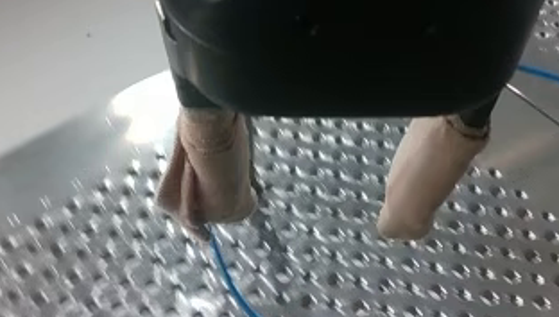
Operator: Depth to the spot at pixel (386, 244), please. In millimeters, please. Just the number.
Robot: 318
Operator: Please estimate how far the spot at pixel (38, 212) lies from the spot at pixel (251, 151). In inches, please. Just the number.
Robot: 5.2
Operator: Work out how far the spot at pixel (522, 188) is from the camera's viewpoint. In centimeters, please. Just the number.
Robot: 34.1
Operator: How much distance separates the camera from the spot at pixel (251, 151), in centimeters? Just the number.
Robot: 35.3
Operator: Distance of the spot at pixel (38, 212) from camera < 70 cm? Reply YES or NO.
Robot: YES
